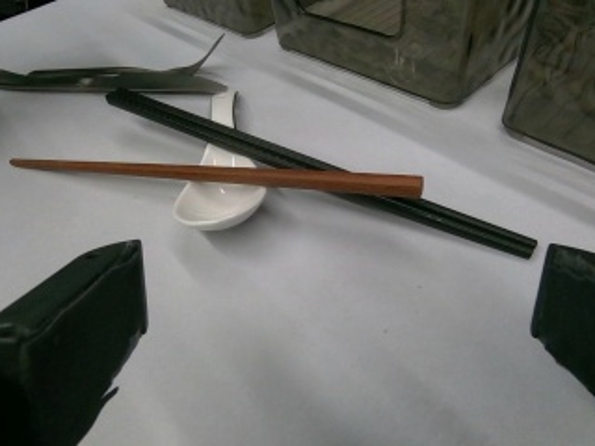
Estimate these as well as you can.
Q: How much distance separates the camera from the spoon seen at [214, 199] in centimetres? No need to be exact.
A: 19 centimeters
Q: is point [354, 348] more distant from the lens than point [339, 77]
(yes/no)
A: no
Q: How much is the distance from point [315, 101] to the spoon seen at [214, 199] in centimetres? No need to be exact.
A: 10 centimeters
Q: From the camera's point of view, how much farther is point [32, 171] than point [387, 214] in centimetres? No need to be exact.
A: 7 centimeters
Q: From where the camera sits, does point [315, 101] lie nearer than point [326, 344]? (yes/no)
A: no
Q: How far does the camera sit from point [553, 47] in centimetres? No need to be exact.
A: 16 centimeters
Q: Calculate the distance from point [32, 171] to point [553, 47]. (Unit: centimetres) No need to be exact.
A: 28 centimeters
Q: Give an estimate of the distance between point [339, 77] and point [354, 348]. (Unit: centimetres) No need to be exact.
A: 18 centimeters
